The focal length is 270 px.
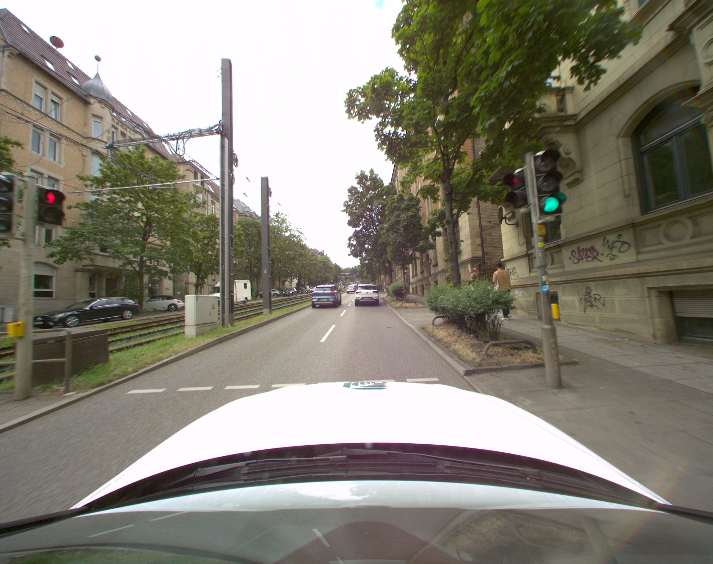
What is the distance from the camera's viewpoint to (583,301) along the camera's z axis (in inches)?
256

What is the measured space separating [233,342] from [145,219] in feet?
66.2

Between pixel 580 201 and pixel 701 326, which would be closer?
pixel 701 326

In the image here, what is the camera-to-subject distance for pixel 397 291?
55.7 feet

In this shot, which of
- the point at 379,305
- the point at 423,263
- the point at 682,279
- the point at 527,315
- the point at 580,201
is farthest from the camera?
the point at 423,263

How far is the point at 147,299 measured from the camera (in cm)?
2313

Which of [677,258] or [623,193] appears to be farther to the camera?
[623,193]

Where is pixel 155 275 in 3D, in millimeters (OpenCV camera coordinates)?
(-19464, -464, 25141)

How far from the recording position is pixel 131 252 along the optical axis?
1776 centimetres

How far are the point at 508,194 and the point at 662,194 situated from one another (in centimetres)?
394

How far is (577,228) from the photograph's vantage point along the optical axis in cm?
659

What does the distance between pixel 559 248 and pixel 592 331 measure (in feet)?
7.76

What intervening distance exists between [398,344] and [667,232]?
18.0 ft

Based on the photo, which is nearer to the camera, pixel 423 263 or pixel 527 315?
pixel 527 315

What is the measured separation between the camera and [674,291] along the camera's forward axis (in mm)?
4835

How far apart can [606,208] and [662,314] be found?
2322 millimetres

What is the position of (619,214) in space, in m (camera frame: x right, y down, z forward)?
(5.31, -1.34, 5.49)

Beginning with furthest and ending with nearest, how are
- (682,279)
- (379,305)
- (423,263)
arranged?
(423,263) → (379,305) → (682,279)

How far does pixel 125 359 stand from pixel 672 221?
10244 mm

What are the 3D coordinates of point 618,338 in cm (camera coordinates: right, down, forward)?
(515, 115, 535)

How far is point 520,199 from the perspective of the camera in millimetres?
3806

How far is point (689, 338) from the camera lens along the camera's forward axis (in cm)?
466

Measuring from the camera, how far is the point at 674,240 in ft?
15.1
